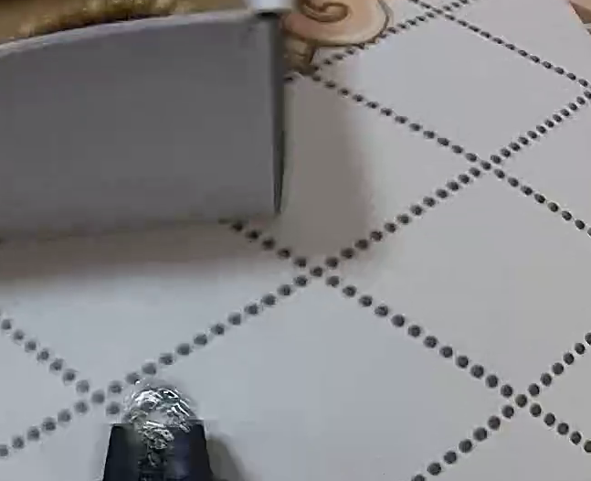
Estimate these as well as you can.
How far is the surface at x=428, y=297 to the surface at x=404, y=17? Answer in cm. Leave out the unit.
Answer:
10.5
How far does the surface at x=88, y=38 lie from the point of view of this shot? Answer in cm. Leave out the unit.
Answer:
8.7
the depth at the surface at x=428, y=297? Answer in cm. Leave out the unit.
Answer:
14.4
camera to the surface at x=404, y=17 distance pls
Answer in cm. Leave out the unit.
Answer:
19.2
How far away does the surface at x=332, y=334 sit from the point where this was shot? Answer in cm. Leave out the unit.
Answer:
13.9
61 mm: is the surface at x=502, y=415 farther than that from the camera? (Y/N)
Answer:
Y.
